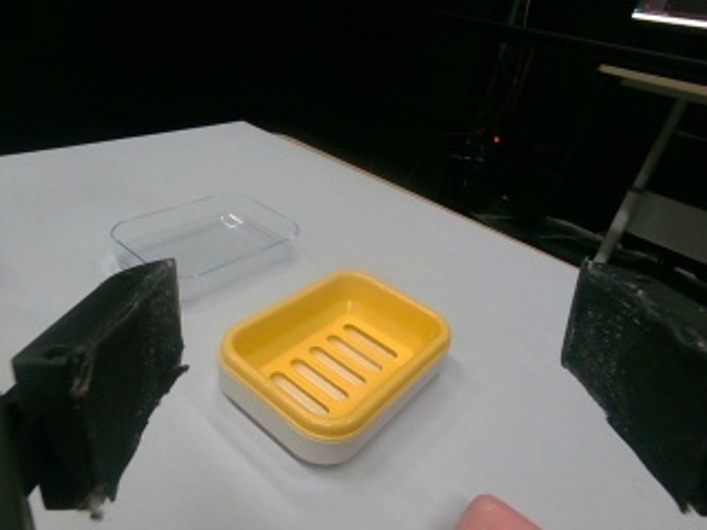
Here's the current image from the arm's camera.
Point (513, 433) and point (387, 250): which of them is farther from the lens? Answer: point (387, 250)
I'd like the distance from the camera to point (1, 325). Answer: 28.8 centimetres
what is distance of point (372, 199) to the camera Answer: 55.2 centimetres
